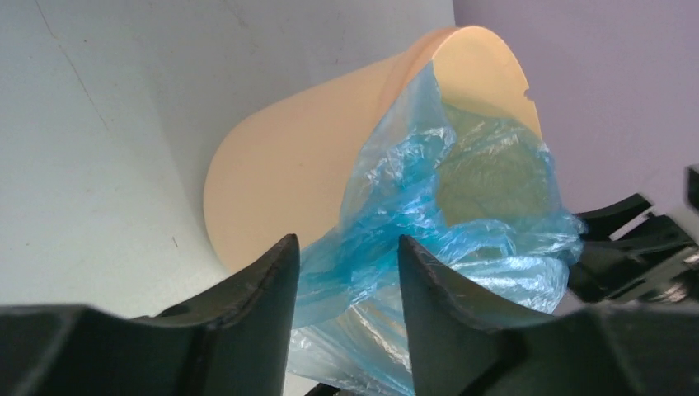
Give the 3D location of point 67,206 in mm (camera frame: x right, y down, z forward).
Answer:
(-214, 6, 265)

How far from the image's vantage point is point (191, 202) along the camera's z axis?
333 mm

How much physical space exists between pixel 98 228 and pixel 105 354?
0.30 m

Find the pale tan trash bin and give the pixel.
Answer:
[288,165]

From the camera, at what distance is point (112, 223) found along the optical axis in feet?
0.94

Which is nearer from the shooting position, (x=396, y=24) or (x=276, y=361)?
(x=276, y=361)

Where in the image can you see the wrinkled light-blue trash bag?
[462,222]

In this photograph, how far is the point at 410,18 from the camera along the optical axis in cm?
59.6

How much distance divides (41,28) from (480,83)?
0.33 meters

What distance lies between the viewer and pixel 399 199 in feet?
0.50

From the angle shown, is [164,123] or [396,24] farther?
[396,24]

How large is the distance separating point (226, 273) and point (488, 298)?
323 millimetres

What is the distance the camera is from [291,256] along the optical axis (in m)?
0.12

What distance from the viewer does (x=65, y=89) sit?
264 millimetres

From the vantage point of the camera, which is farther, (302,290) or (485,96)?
(485,96)

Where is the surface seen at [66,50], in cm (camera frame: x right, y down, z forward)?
(-21.4, -11.2, 26.4)

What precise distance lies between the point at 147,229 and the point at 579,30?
2.481ft

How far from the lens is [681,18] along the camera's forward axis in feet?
1.81

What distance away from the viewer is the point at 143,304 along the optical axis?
0.30 metres

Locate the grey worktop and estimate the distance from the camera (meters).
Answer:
(99,124), 0.279 meters
